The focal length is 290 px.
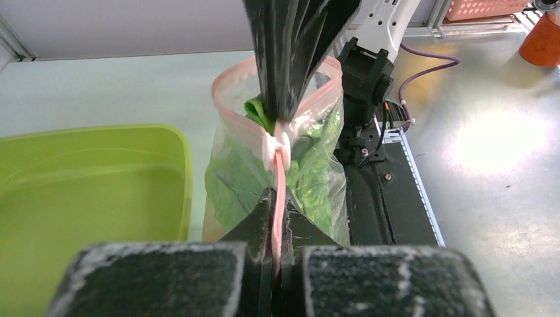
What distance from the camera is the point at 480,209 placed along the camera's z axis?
0.42m

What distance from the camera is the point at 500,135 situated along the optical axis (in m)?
0.50

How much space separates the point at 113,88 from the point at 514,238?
0.76 meters

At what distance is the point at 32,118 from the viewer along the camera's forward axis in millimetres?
551

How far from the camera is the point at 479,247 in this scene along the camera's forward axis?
38.6 cm

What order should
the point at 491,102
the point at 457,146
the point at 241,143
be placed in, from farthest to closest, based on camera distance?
1. the point at 491,102
2. the point at 457,146
3. the point at 241,143

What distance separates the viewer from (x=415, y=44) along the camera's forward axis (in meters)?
0.65

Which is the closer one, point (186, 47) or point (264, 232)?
point (264, 232)

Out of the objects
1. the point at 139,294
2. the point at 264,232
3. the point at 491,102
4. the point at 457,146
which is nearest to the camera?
the point at 139,294

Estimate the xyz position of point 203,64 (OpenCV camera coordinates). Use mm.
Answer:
(-176, -211, 632)

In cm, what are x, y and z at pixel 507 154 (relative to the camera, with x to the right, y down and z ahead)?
(37.9, -0.7, 47.3)

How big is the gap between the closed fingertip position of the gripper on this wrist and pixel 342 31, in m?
0.10

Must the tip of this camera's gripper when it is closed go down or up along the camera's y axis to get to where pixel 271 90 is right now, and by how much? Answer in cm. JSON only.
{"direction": "up", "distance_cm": 5.1}

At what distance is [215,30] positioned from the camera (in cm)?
69.5

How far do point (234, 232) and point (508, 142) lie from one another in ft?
1.87

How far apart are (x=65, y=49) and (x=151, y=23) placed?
245 mm

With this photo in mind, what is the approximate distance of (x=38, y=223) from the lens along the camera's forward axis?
0.42 meters

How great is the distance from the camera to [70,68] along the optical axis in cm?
63.7

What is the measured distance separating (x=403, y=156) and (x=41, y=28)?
850mm

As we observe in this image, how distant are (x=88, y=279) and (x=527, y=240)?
1.700 feet

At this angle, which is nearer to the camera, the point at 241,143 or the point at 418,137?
the point at 241,143

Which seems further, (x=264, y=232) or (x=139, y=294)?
(x=264, y=232)

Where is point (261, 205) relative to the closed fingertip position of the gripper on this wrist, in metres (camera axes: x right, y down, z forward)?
(-0.007, 0.000, -0.030)

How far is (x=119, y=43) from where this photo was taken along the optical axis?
0.70 metres

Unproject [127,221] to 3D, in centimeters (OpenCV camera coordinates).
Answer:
(-23.0, 9.4, 42.1)

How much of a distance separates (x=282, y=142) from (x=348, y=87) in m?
0.32

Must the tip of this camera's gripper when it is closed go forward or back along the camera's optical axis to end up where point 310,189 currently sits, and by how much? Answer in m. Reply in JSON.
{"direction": "forward", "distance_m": 0.022}
